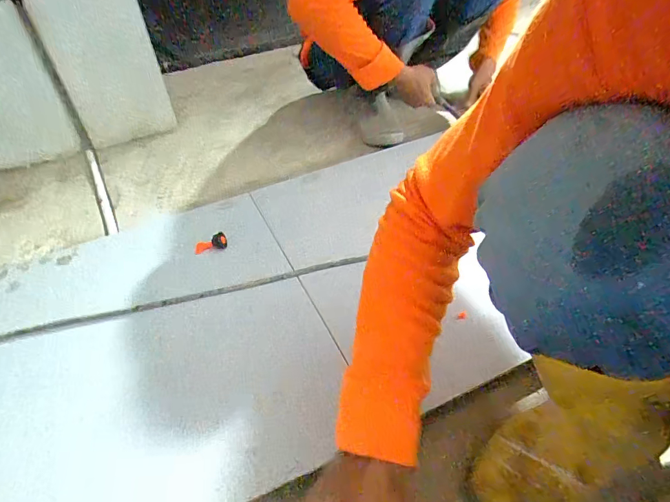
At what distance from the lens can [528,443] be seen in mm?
486

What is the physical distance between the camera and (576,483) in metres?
0.46

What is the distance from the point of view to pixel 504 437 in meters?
0.50

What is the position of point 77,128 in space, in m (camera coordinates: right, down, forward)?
(-0.738, -0.352, 1.074)

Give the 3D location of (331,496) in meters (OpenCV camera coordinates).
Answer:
(-0.006, 0.297, 0.476)

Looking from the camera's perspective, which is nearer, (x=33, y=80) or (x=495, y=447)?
(x=495, y=447)

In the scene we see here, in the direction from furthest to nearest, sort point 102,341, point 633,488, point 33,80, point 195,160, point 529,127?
point 195,160 > point 33,80 > point 102,341 > point 633,488 > point 529,127

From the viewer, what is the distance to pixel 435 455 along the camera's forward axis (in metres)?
0.50

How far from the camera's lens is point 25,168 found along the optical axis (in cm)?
111.1

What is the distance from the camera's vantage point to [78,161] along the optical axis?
3.719ft

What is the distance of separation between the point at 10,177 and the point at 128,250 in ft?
1.83

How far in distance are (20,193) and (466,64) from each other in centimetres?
133.1

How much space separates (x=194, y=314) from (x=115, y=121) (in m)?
0.74

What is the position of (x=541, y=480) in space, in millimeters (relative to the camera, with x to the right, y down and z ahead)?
(234, 263, 467)

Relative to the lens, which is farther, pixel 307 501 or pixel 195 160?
pixel 195 160

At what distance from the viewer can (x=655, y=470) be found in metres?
0.44

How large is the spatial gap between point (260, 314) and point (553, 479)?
1.528ft

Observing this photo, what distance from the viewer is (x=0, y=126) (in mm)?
1004

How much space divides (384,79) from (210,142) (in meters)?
0.58

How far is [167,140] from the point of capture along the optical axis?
1193mm

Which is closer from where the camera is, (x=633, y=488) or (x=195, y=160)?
(x=633, y=488)

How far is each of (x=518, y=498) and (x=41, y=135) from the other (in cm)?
134.4

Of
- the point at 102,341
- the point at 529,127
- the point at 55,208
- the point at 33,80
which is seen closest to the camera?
the point at 529,127
